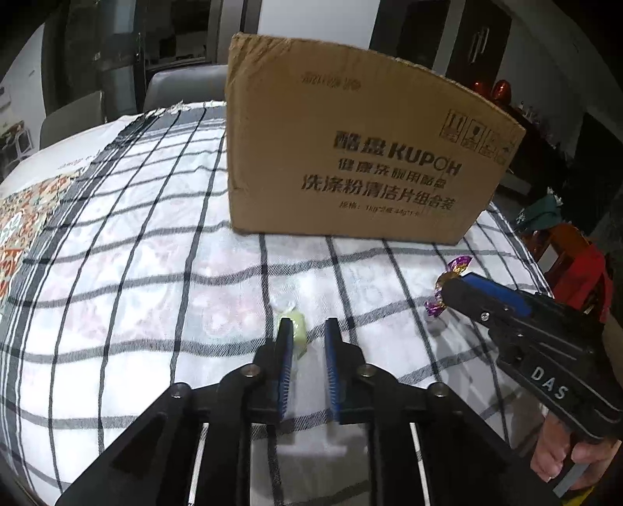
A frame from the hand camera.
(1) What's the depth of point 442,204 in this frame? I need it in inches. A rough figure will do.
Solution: 7 in
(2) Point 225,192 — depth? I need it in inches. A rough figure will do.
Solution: 9 in
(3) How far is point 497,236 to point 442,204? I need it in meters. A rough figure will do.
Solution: 0.18 m
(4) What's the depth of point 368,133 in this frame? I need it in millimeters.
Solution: 130 mm
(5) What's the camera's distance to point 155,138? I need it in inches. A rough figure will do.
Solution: 12 in
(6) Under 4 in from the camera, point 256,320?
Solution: no
